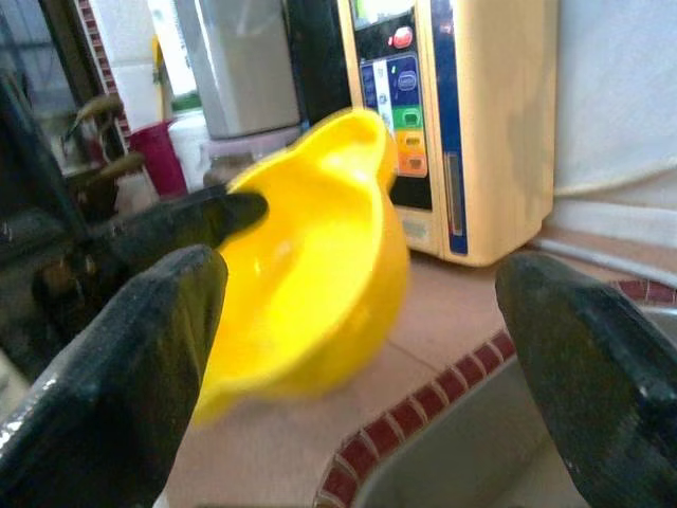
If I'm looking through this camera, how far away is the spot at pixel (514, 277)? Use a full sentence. In camera coordinates, the spot at pixel (514, 277) has a depth of 0.092 metres.
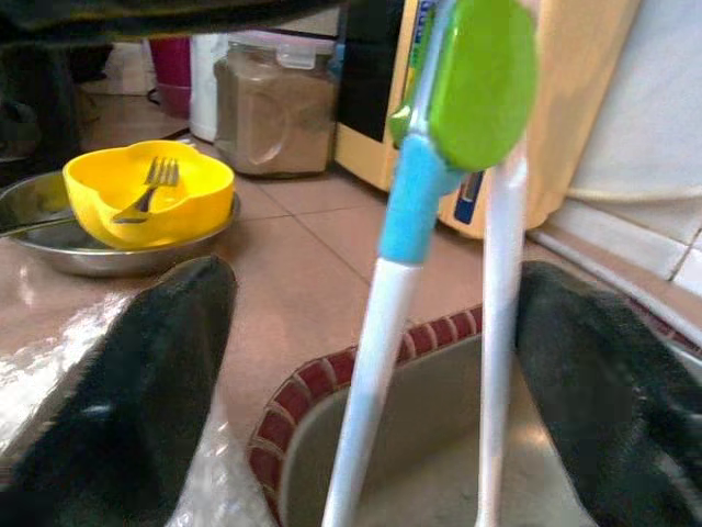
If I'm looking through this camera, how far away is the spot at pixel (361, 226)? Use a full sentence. In camera coordinates, the spot at pixel (361, 226) has a depth of 0.403 metres.
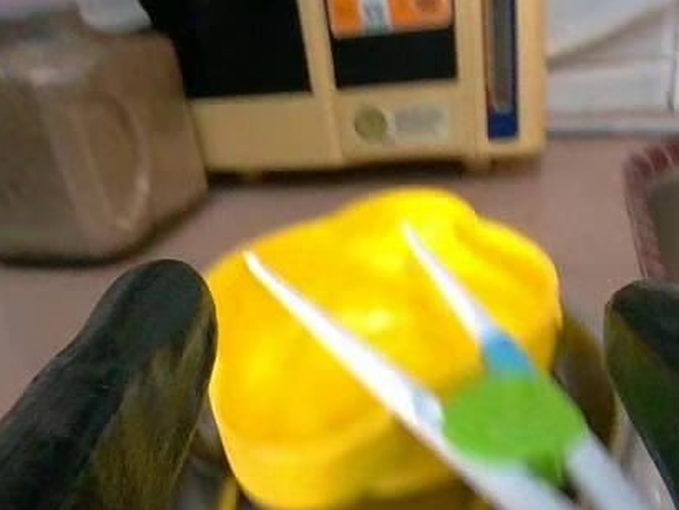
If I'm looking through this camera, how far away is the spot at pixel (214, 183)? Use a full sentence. In camera coordinates, the spot at pixel (214, 183) has a depth of 0.464 metres.
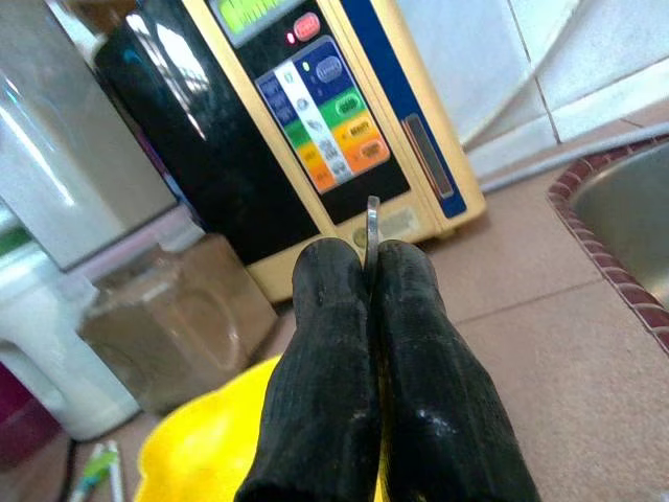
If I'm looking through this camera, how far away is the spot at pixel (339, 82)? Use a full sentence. In camera coordinates, the spot at pixel (339, 82) has a depth of 0.313 metres.
